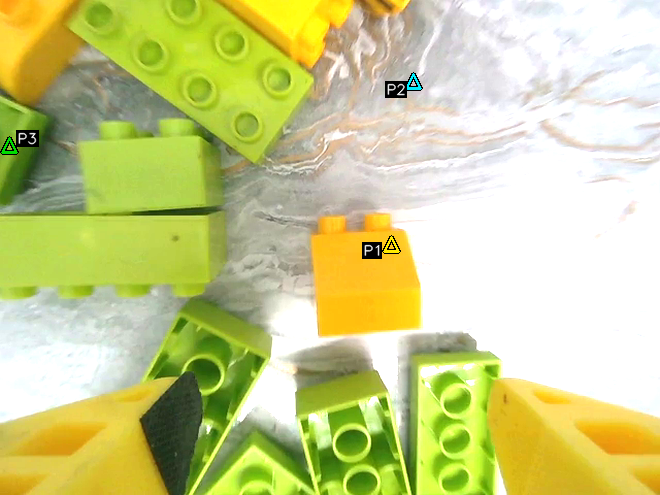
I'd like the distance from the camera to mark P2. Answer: Maybe 14.3 centimeters.
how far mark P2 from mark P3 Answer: That's roughly 13.0 centimeters.
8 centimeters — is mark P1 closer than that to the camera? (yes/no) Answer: No.
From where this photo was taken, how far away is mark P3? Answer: It's roughly 11.9 centimeters from the lens.
